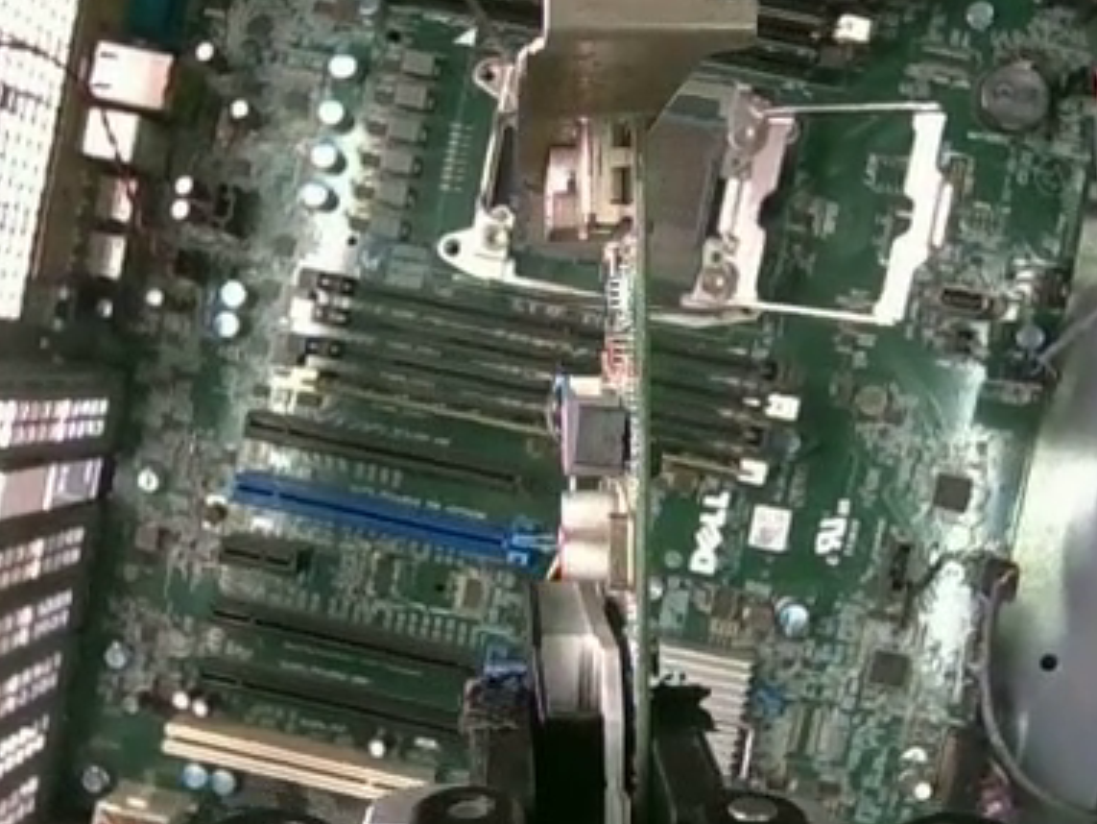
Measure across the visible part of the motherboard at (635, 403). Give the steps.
Actual size ~ 30.4 cm
Edge pixels: (66, 308), (1026, 469)
Apparent size = sqrt((1026 - 66)**2 + (469 - 308)**2) = 973 px
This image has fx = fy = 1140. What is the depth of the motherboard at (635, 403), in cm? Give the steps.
Depth = focal length * actual size / apparent size = 1140 * 30.4 / 973 = 35.6 cm
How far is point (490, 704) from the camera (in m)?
0.15
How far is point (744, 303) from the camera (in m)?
0.34
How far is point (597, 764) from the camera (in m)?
0.14
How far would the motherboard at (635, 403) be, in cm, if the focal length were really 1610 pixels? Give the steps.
Depth = focal length * actual size / apparent size = 1610 * 30.4 / 973 = 50.3 cm
